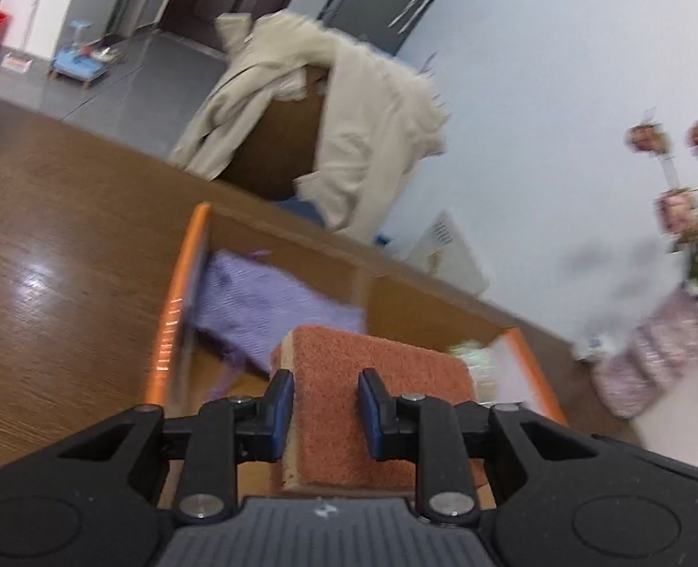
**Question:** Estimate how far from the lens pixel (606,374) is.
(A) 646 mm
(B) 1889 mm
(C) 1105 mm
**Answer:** A

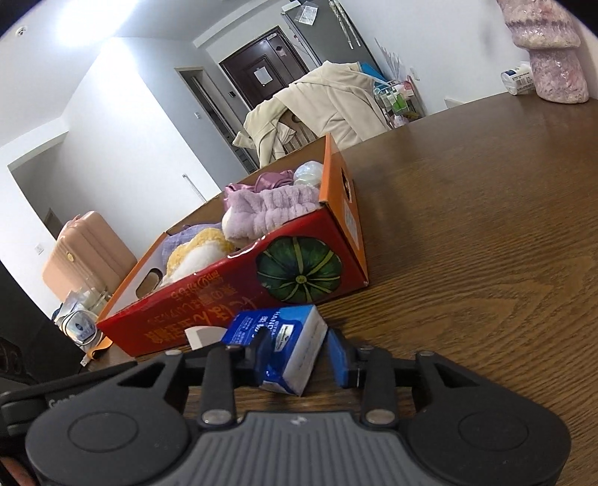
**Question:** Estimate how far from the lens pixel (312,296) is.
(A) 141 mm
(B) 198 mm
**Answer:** B

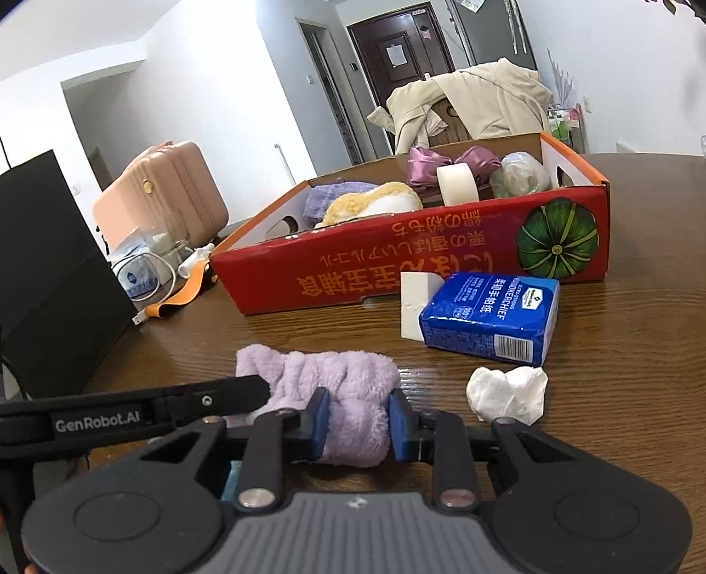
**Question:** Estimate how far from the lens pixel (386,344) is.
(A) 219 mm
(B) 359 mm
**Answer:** A

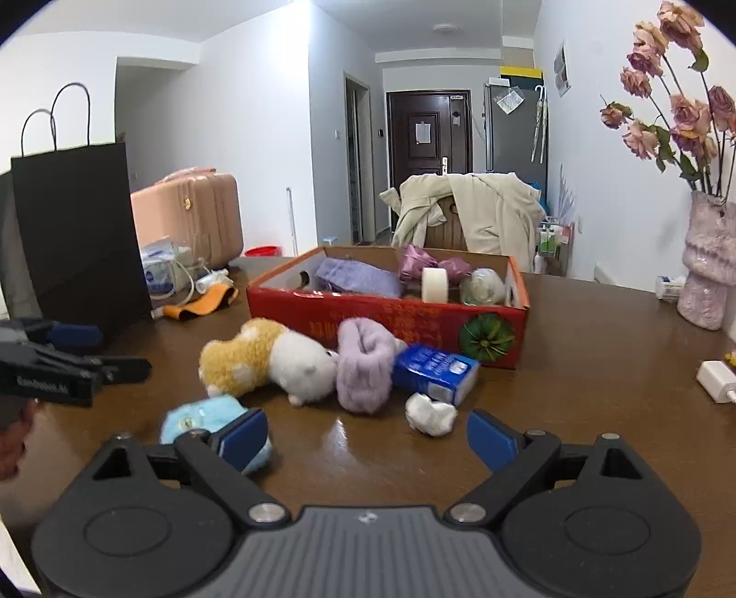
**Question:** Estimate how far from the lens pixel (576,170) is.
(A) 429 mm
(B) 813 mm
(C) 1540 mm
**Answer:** C

